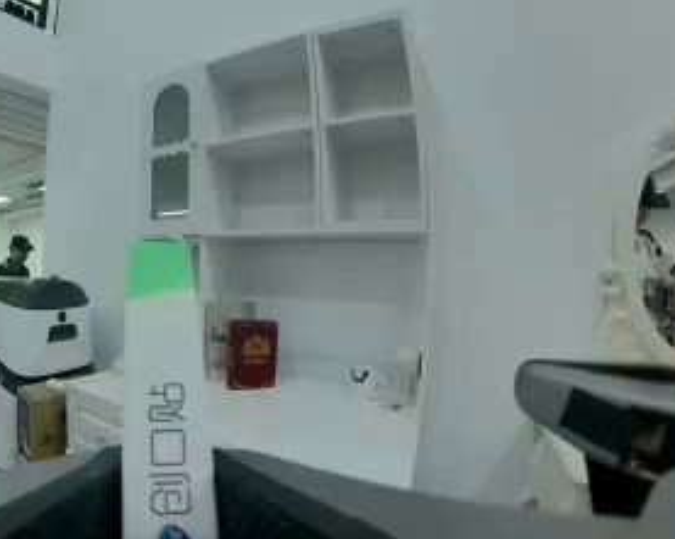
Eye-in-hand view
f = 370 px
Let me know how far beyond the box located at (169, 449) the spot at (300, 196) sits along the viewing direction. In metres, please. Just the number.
1.27
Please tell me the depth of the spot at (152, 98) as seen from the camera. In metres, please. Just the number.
1.24
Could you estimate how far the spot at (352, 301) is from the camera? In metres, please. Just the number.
1.33
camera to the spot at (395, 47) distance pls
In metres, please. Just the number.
1.19
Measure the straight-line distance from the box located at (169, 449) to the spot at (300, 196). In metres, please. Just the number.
1.31
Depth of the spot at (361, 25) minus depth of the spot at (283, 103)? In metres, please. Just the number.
-0.30
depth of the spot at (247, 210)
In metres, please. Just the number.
1.41
